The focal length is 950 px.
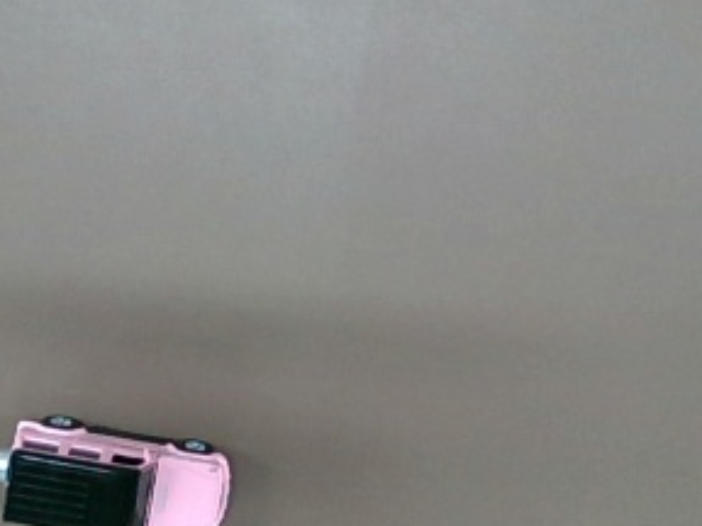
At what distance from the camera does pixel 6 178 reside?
530 mm

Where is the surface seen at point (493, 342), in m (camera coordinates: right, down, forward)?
(0.083, 0.047, 0.575)

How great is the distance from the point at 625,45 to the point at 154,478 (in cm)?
36.6

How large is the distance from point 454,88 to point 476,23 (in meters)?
0.039

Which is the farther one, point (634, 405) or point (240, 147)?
point (634, 405)

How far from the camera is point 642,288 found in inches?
22.81

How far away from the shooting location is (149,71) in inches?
20.86

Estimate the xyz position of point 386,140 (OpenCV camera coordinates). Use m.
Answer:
(0.019, -0.072, 0.550)

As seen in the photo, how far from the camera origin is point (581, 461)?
592 mm

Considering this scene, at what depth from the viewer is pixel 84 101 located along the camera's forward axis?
528 mm

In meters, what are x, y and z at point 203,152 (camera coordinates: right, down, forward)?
(-0.086, -0.064, 0.540)

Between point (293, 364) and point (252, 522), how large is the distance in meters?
0.102

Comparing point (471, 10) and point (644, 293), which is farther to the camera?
point (644, 293)

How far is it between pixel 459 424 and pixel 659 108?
22.0cm

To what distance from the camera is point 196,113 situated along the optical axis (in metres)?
0.536

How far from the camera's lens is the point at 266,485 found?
573mm

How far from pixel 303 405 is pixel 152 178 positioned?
16.2cm

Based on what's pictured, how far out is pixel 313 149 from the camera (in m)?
0.546

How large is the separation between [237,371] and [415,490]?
0.430 ft

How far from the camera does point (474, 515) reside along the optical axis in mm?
590

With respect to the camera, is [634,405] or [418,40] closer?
[418,40]
